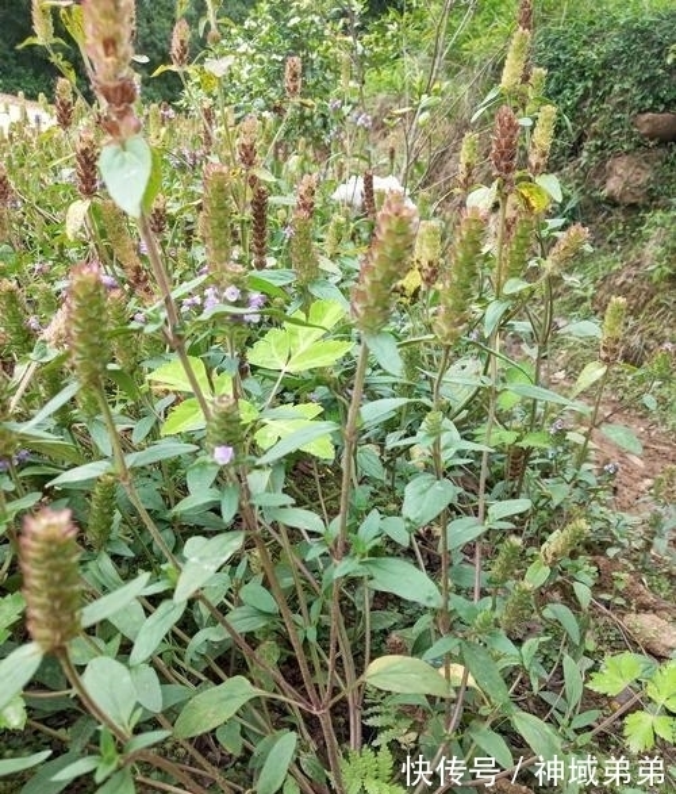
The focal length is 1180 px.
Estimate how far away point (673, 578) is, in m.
0.75
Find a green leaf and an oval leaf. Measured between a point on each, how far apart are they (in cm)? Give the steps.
Green leaf: pixel (302, 341), depth ≈ 53.3 cm
Oval leaf: pixel (214, 706), depth ≈ 46.6 cm
Difference across the image ≈ 15.1 cm
Depth difference = 53.3 − 46.6 = 6.7 cm
Total distance = √(difference across the image² + depth difference²) = √(15.1² + 6.7²) = 16.5 cm
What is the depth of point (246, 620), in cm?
51.1
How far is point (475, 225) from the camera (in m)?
0.45
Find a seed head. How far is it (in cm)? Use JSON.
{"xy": [50, 578], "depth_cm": 36.1}
